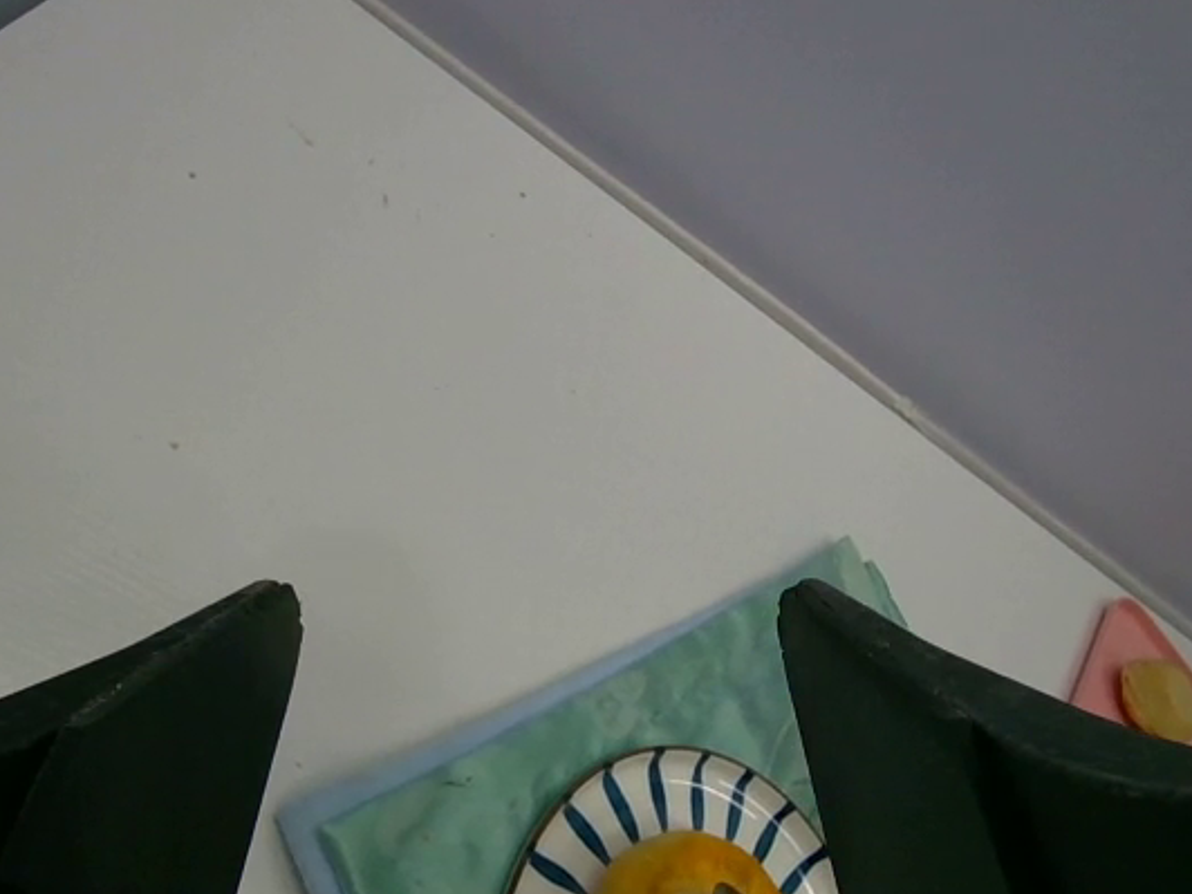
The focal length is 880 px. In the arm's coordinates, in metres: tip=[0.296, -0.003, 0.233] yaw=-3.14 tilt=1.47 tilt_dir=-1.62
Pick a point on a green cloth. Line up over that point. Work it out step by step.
Green cloth: at (424, 857)
Going straight down, the gripper lands at: (231, 835)
Error right in the picture: about 0.070 m
Error up in the picture: about -0.002 m
Picture right, in the arm's axes = (cos(yaw), sin(yaw)) = (cos(-3.14), sin(-3.14)) = (-1.000, -0.002)
Picture up, in the arm's axes = (-sin(yaw), cos(yaw)) = (0.002, -1.000)
Move = error right * picture right + error up * picture up = 0.070 * (-1.000, -0.002) + (-0.002) * (0.002, -1.000) = (-0.070, 0.002) m
Target = tip + move = (0.296, -0.003) + (-0.070, 0.002) = (0.226, -0.001) m
Distance to move = sqrt((-0.070)^2 + 0.002^2) = 0.070 m
Lined up before moving (within 0.02 m)? 0.070 >= 0.02, so no
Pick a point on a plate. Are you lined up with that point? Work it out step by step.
Plate: at (653, 792)
Going straight down, the gripper lands at: (231, 835)
Error right in the picture: about 0.181 m
Error up in the picture: about 0.038 m
Picture right, in the arm's axes = (cos(yaw), sin(yaw)) = (cos(-3.14), sin(-3.14)) = (-1.000, -0.002)
Picture up, in the arm's axes = (-sin(yaw), cos(yaw)) = (0.002, -1.000)
Move = error right * picture right + error up * picture up = 0.181 * (-1.000, -0.002) + 0.038 * (0.002, -1.000) = (-0.181, -0.038) m
Target = tip + move = (0.296, -0.003) + (-0.181, -0.038) = (0.115, -0.041) m
Distance to move = sqrt((-0.181)^2 + (-0.038)^2) = 0.185 m
Lined up (within 0.02 m)? 0.185 >= 0.02, so no
